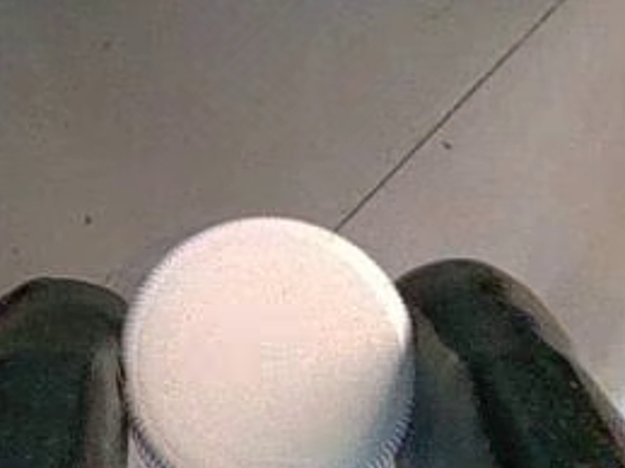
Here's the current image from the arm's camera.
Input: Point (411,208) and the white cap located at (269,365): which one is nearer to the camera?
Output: white cap located at (269,365)
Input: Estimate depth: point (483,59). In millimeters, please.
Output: 646
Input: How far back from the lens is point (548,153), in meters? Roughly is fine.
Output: 0.64
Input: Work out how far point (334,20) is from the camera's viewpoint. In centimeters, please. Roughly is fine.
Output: 66
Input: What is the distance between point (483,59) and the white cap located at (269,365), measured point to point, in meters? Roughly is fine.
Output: 0.58
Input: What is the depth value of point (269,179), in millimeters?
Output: 659
